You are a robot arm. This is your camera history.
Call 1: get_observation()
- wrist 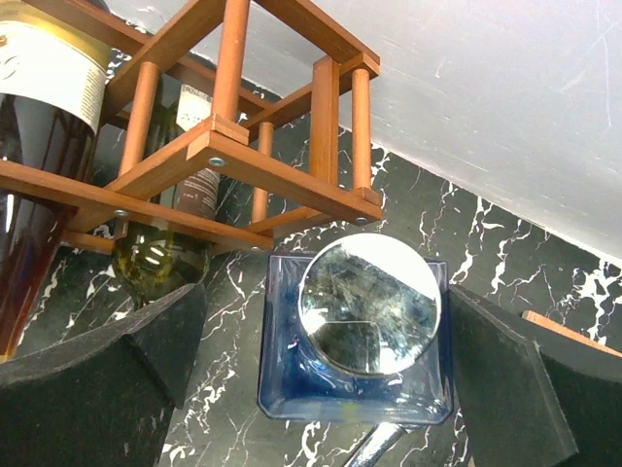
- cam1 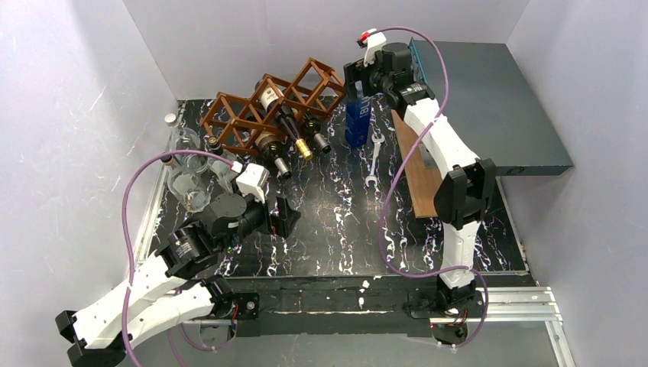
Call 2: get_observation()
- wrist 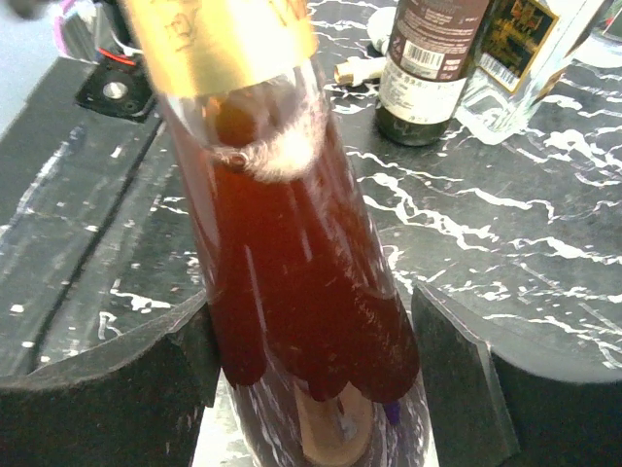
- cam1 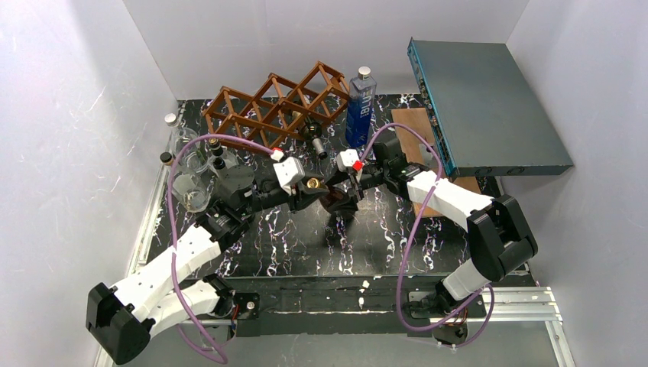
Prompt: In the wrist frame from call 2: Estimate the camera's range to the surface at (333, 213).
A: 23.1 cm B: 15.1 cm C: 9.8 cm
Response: C

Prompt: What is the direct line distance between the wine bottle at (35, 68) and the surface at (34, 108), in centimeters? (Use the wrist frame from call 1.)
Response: 2.6 cm.

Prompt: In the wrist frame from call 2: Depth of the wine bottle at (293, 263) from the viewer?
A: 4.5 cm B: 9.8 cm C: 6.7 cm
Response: B

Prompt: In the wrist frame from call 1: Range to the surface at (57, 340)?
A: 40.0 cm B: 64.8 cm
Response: A

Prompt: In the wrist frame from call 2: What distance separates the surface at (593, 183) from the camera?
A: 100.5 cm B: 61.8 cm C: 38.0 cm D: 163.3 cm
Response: C

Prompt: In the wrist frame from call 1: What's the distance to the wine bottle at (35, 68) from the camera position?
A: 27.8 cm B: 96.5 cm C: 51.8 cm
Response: A

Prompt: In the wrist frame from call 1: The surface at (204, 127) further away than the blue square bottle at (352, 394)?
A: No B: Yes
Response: B

